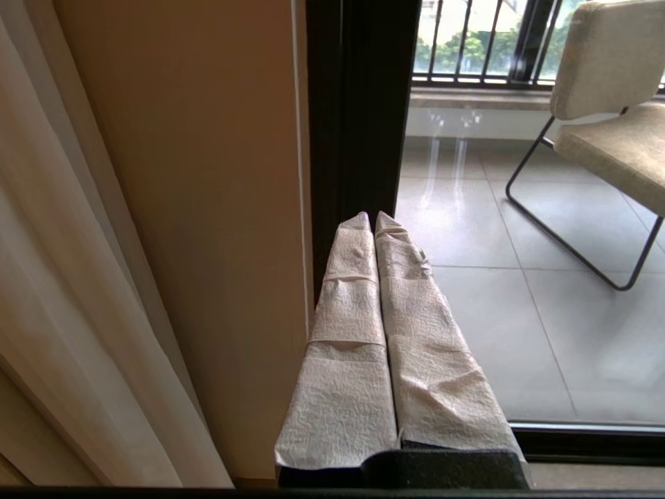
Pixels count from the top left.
1. What's the distance from my viewpoint to the surface at <153, 356>, in mm?
506
2. Tell me the distance from the viewpoint to the surface at <7, 229>. I need it in mm.
341
3. Can you tell if the surface at <356, 74> is closer to the camera than the surface at <613, 425>?
Yes.
4. distance from camera to the surface at <618, 460>, in mm?
1157
